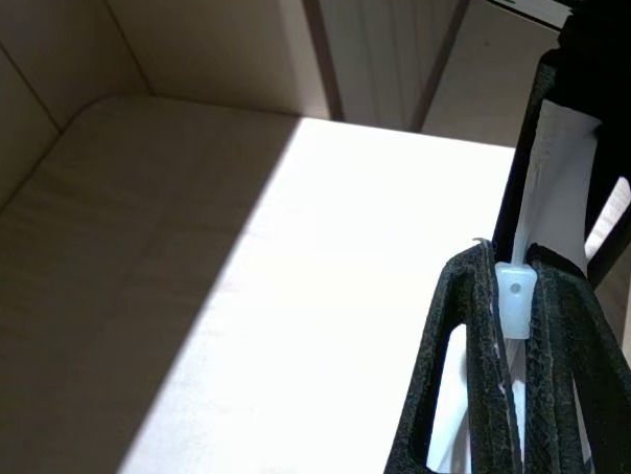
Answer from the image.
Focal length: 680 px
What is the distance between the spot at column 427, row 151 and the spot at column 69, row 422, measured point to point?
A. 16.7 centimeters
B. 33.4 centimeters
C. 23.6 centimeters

C. 23.6 centimeters

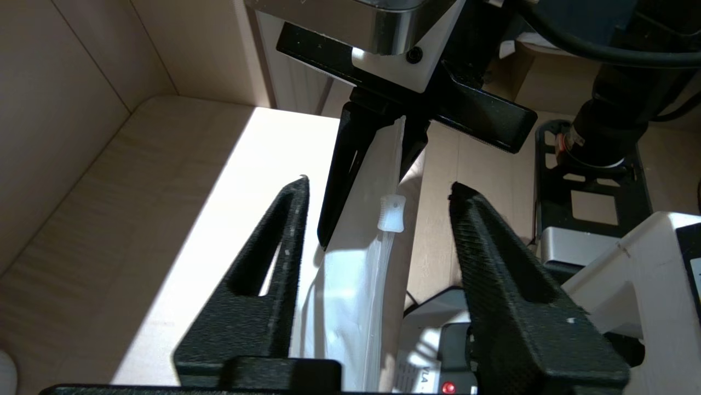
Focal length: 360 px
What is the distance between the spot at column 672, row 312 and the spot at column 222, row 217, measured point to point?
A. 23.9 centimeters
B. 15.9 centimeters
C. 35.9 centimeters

C. 35.9 centimeters

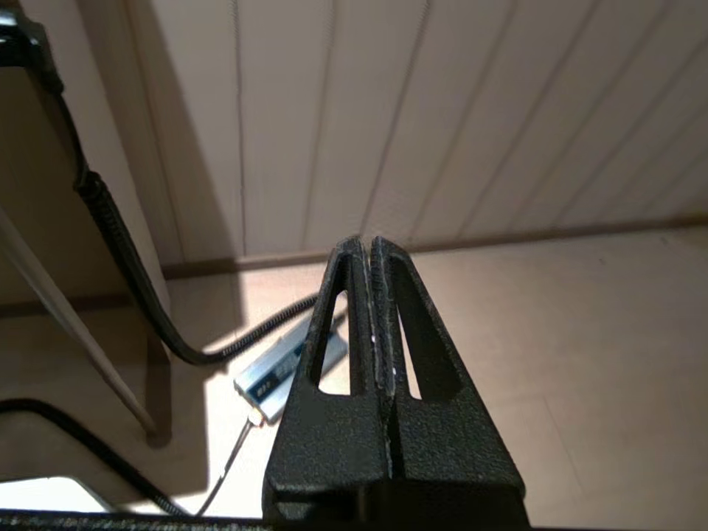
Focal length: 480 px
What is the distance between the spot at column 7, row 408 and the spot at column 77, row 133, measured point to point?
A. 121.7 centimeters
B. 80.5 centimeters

B. 80.5 centimeters

